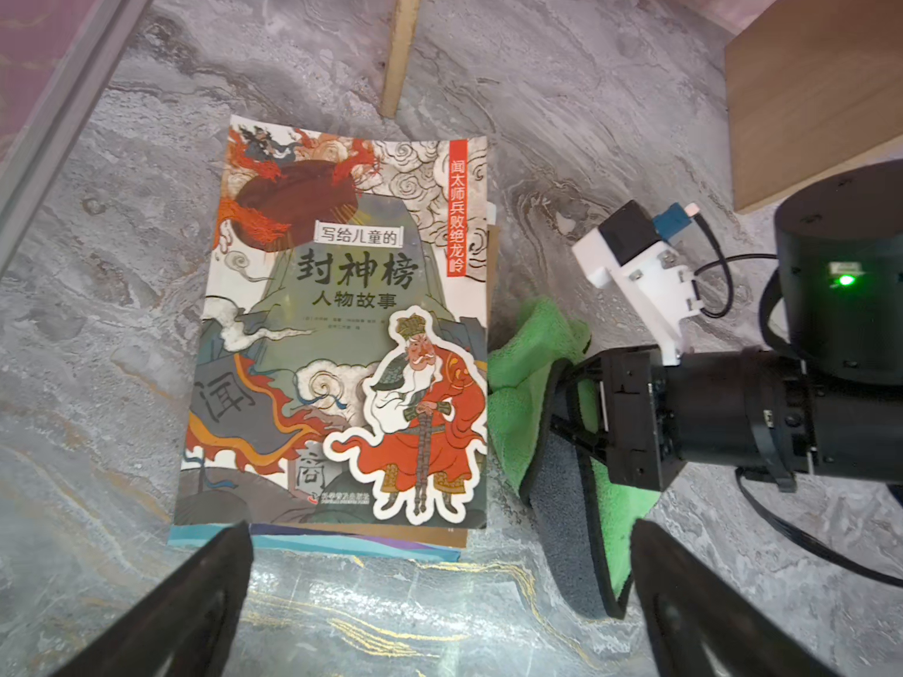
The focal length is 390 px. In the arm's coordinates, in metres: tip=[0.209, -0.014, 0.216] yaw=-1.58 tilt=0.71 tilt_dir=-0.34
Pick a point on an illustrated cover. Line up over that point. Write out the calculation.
Illustrated cover: at (346, 315)
Going straight down, the gripper lands at: (375, 463)
Gap right in the picture: about -0.020 m
Gap up in the picture: about 0.083 m
Picture right, in the arm's axes = (cos(yaw), sin(yaw)) = (cos(-1.58), sin(-1.58)) = (-0.009, -1.000)
Picture up, in the arm's axes = (-sin(yaw), cos(yaw)) = (1.000, -0.009)
Move = gap right * picture right + gap up * picture up = -0.020 * (-0.009, -1.000) + 0.083 * (1.000, -0.009) = (0.083, 0.019) m
New position = tip + move = (0.209, -0.014) + (0.083, 0.019) = (0.292, 0.005) m
Length of the move = sqrt(0.083^2 + 0.019^2) = 0.085 m
Lined up before moving (within 0.02 m)? 0.085 >= 0.02, so no
